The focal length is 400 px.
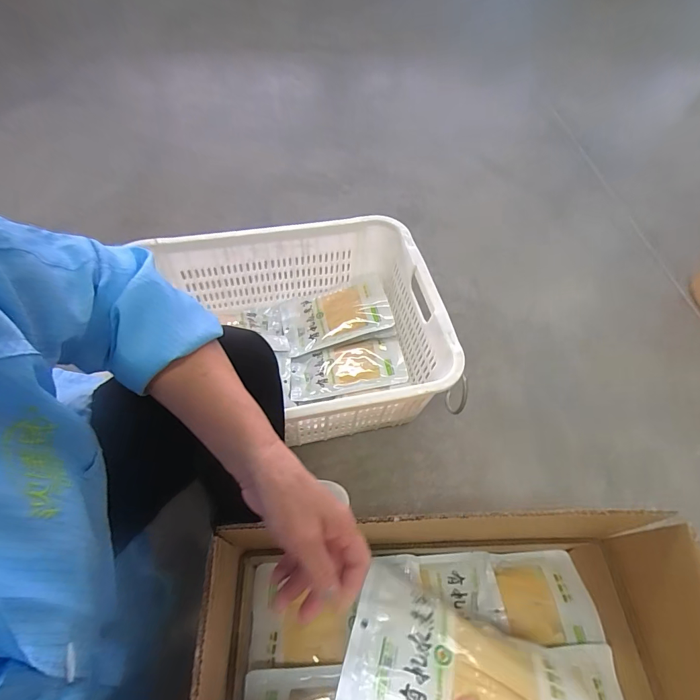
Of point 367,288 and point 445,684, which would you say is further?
point 367,288

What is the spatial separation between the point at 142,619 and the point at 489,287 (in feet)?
3.351

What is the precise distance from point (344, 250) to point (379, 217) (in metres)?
0.104

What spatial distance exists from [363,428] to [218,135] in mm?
1251

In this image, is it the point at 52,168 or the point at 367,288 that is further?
the point at 52,168

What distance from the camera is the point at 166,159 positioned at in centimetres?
141.9

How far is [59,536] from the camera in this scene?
250mm

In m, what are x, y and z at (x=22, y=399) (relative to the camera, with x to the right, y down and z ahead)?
(-0.200, 0.030, 0.243)

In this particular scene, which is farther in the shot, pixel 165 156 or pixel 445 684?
pixel 165 156

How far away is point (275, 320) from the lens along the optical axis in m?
0.938

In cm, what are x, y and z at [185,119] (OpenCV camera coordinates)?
(-63.5, -89.2, 153.7)

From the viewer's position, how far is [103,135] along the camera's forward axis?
1421 mm

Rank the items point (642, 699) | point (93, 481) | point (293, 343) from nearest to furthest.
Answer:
point (93, 481), point (642, 699), point (293, 343)

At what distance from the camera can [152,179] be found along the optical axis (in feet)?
4.729

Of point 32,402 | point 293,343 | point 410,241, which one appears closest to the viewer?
point 32,402

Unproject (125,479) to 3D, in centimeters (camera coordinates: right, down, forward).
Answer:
(-30.0, 17.3, 53.3)

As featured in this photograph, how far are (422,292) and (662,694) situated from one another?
26.01 inches

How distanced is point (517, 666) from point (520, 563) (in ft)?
0.750

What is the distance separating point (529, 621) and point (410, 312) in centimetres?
54.8

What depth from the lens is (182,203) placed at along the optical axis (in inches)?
56.87

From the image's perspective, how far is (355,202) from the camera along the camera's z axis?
1264 millimetres

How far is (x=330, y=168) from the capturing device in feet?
3.992

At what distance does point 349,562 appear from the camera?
0.324m
